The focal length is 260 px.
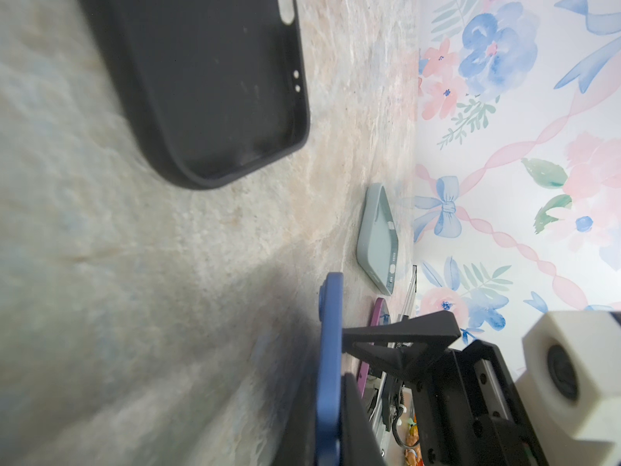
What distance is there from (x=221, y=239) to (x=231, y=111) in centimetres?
3.9

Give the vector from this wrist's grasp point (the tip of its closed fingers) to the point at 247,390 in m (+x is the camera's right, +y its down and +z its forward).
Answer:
(-0.029, 0.005, 0.010)

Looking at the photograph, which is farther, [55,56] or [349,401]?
[349,401]

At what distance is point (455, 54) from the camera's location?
53.8 cm

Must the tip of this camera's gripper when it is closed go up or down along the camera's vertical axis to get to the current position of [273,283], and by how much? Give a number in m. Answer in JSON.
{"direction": "up", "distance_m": 0.032}

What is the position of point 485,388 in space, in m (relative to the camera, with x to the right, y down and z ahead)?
(0.105, 0.087, 0.148)

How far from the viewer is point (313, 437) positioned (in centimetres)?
6.5

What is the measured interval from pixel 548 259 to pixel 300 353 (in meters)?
0.673

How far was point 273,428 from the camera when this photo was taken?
120mm

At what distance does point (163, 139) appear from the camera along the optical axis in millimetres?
64

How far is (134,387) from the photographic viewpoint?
6.6 centimetres

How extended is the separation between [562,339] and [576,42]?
0.639 metres

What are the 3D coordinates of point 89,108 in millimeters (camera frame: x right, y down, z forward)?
(-45, -24, 57)

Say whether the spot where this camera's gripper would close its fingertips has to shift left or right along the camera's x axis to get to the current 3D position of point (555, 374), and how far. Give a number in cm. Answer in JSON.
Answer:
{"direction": "right", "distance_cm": 9.1}

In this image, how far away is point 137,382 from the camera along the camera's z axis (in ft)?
0.219

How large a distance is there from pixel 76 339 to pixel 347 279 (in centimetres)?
16.6

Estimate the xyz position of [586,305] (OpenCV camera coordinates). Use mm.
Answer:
(606, 147, 533)

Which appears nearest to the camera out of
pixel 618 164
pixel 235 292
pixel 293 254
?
pixel 235 292

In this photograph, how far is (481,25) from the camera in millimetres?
507

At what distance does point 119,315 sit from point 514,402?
0.185 meters

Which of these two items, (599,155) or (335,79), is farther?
(599,155)

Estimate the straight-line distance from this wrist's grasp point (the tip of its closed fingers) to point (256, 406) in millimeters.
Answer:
35

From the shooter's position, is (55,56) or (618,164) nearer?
(55,56)

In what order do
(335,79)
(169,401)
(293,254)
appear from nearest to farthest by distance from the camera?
(169,401) → (293,254) → (335,79)

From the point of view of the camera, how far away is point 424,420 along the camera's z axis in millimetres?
172

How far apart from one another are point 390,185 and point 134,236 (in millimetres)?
312

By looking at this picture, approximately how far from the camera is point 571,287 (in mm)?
540
